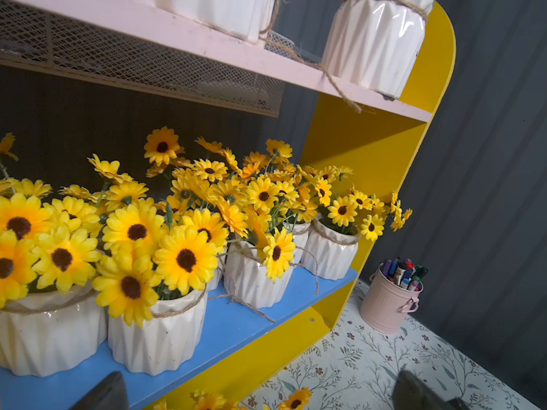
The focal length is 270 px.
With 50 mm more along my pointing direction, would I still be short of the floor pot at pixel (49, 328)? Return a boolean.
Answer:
true
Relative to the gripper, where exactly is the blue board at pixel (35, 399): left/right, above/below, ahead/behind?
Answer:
177 mm to the left / 122 mm down / 73 mm forward
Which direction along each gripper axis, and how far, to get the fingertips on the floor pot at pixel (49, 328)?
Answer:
163 mm to the left / 72 mm down / 94 mm forward
